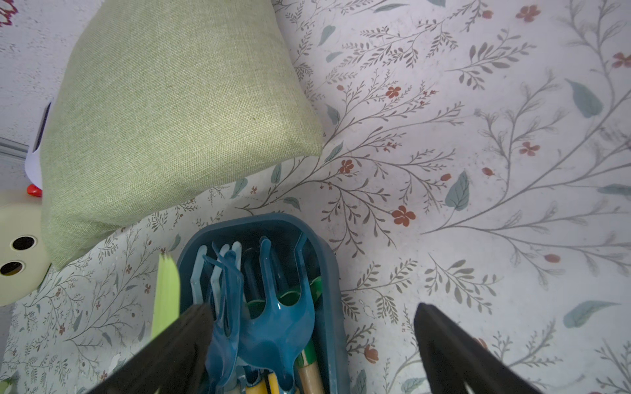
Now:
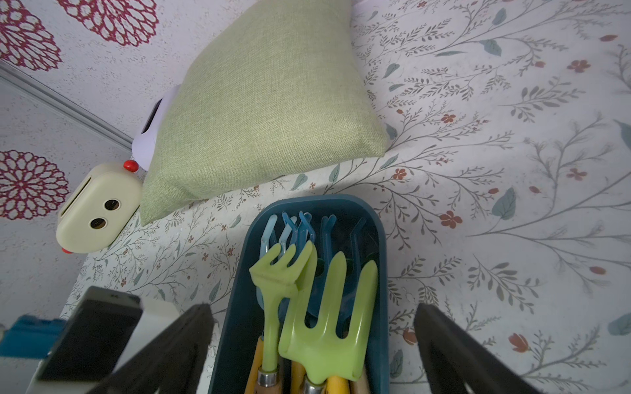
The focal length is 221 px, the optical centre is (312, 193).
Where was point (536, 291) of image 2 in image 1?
[494, 288]
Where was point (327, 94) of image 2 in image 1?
[238, 84]
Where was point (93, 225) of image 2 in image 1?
[4, 271]
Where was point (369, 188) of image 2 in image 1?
[315, 187]
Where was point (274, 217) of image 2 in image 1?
[203, 249]
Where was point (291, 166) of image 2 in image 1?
[217, 179]
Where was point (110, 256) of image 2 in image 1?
[42, 300]
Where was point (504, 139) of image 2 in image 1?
[454, 112]
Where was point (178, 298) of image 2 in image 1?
[126, 341]
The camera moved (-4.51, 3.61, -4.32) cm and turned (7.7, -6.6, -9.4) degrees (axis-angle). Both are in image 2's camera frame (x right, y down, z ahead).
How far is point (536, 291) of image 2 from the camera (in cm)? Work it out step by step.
Match in image 1: (494, 288)
Lens distortion: small
With the camera's turn undone = (494, 288) rotated by (-7.7, 6.6, 9.4) degrees = (535, 377)
Shift in y = 377 − 291 = 86 px
Pixels from centre = 377 − 193 = 184 px
Depth = (focal length × move down − pixels from centre × move ahead) ÷ shift = (221 × 3.61 − 184 × (-4.32)) ÷ 86 = (797.81 − (-794.88)) ÷ 86 = 1592.69 ÷ 86 = 18.5 cm
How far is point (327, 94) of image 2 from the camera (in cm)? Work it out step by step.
Match in image 1: (238, 84)
Lens distortion: small, but non-square pixels can throw off triangulation
Depth by eye ≈ 25.2 cm
